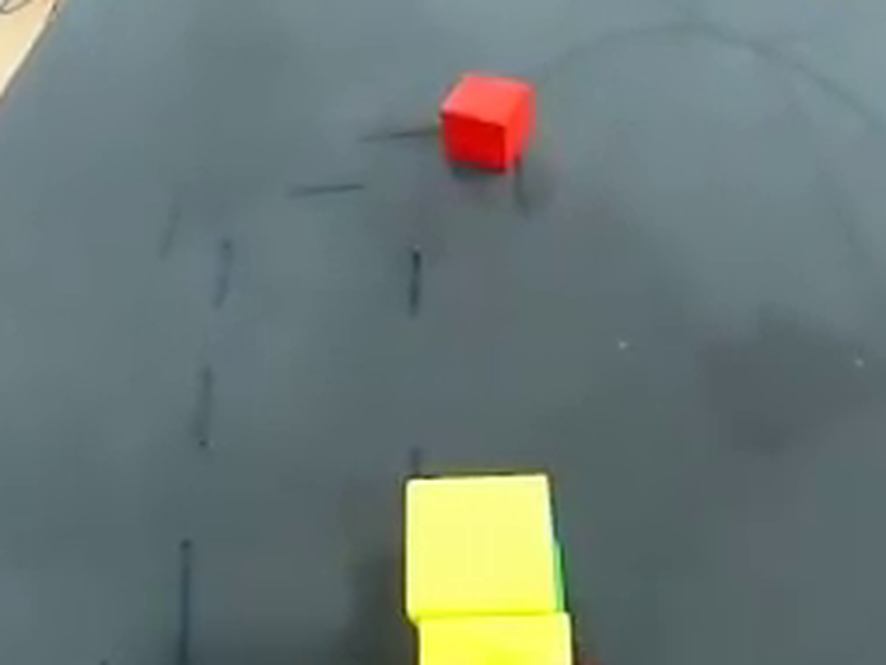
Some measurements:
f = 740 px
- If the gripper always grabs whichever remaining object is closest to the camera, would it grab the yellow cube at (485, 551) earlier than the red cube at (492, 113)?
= yes
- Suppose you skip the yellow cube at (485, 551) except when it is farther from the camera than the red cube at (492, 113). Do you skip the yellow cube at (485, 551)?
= yes
